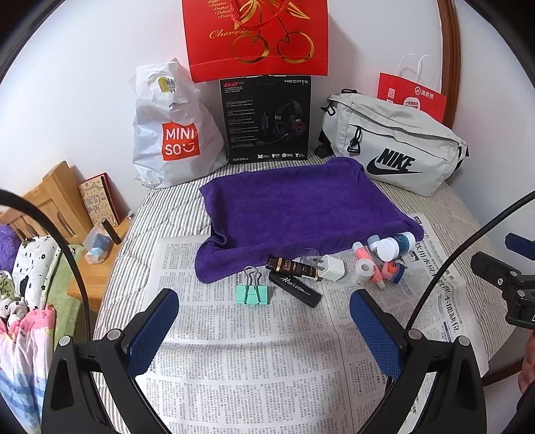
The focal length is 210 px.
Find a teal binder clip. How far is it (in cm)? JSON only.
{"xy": [251, 292], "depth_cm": 26.0}
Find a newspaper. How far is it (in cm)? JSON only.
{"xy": [287, 367], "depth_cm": 19.7}
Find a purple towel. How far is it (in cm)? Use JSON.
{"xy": [327, 207], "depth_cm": 38.3}
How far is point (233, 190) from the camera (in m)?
0.42
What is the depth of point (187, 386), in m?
0.18
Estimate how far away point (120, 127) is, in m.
0.48
